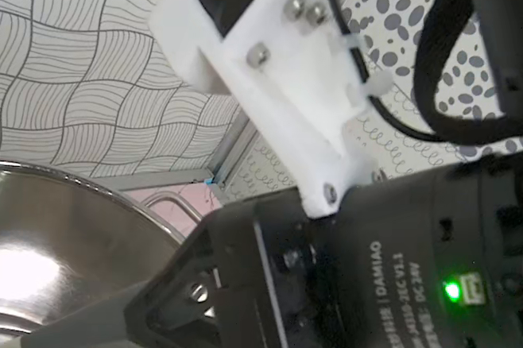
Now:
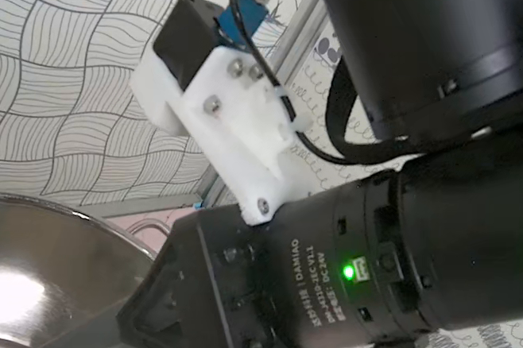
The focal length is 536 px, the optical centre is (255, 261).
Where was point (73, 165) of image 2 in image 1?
[83, 135]
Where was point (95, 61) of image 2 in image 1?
[110, 25]
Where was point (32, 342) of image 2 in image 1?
[43, 320]
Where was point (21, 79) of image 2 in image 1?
[32, 42]
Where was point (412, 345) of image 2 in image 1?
moved
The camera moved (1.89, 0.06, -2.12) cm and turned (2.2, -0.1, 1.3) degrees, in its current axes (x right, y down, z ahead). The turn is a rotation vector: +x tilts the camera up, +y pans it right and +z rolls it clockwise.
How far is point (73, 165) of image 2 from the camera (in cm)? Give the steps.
In image 1: (83, 135)
Lens distortion: small, but non-square pixels can throw off triangulation
Estimated depth ~ 63.5 cm
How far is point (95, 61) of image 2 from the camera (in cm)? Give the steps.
In image 1: (110, 25)
Lens distortion: small, but non-square pixels can throw off triangulation
Estimated depth ~ 55.0 cm
